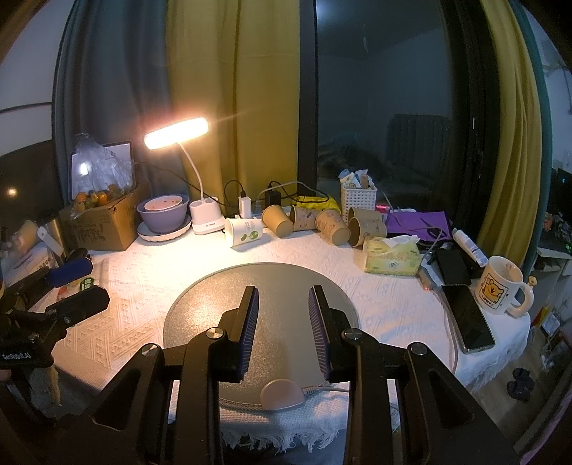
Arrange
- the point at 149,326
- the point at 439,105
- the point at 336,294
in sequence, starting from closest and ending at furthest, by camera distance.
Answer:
the point at 149,326
the point at 336,294
the point at 439,105

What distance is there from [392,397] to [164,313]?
0.380 m

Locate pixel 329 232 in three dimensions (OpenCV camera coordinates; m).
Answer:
(0.116, -0.004, 0.530)

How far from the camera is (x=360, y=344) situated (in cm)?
7.0

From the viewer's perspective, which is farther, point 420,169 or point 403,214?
point 420,169

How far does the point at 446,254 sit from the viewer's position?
408mm

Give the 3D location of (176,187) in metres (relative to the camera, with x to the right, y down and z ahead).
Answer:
(-0.339, -0.148, 0.638)

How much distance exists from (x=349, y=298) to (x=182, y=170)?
22.71 inches

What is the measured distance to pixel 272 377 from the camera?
239mm

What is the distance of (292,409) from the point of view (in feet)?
0.644

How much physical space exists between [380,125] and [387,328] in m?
0.762

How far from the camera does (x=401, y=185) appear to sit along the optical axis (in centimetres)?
88.9

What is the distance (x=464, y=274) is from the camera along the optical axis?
35.6cm

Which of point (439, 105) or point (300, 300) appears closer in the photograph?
point (300, 300)

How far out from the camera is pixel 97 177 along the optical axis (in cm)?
46.2

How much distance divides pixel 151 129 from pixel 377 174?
865mm

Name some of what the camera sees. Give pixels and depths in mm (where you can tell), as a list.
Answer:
- white basket [358, 195]: 593 mm
- lit desk lamp [179, 132]: 425 mm
- cardboard box [97, 222]: 442 mm
- cartoon mug [501, 286]
- tissue pack [391, 256]: 403 mm
- phone [468, 318]

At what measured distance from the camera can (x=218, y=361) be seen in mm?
67
